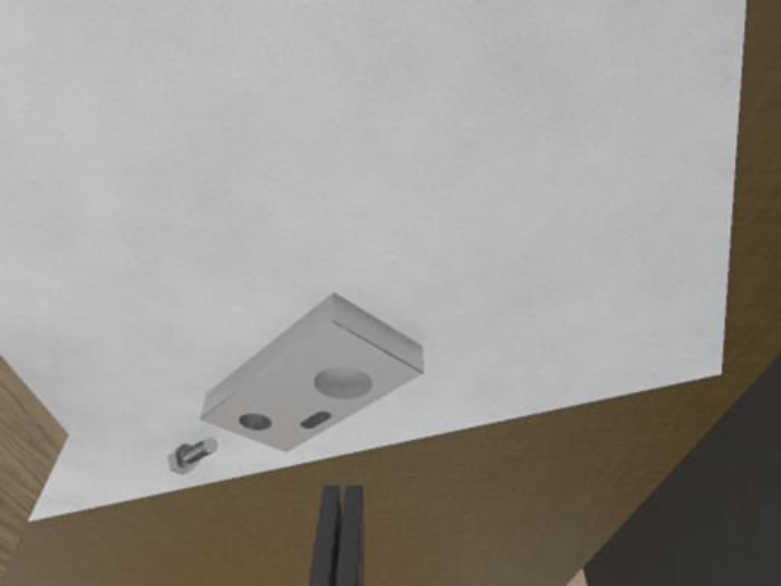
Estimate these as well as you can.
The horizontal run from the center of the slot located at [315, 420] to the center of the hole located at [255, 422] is 2.6 cm.
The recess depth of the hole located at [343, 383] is 0.6 cm.
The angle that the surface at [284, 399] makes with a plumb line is 90°.
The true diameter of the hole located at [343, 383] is 2.2 cm.
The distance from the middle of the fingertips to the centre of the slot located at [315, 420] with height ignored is 7.2 cm.
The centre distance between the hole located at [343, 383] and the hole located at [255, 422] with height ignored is 4.8 cm.
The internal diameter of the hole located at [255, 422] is 1.4 cm.
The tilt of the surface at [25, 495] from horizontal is 90°.
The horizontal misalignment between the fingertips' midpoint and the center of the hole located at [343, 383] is 4.2 cm.
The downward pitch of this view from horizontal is 44°.
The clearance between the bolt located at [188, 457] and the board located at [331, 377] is 2.9 cm.
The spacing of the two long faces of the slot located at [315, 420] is 0.7 cm.
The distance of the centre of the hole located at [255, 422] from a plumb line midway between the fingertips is 8.4 cm.
